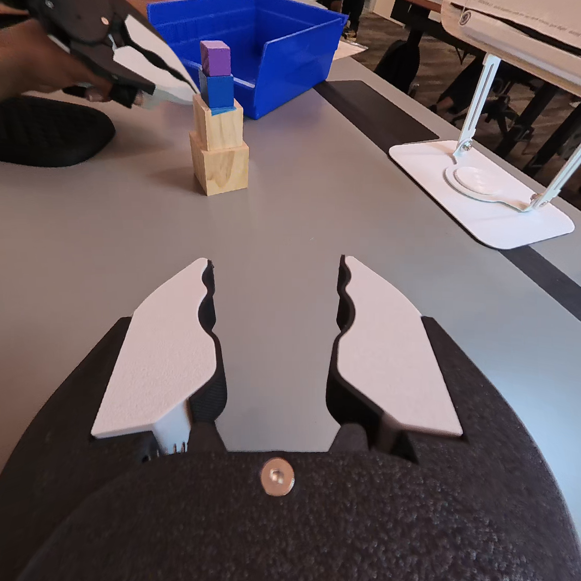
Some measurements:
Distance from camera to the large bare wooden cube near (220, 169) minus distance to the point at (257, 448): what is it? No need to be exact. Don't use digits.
One hundred fourteen millimetres.

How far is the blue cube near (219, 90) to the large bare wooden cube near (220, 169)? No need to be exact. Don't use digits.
Seventy-four millimetres.

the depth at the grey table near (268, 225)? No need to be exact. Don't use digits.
Three hundred six millimetres.

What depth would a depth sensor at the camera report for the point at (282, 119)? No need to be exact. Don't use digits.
Four hundred fifty-three millimetres.

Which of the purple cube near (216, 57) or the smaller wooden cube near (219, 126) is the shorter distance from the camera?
The purple cube.

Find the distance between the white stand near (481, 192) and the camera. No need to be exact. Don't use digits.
Three hundred eighty-seven millimetres.

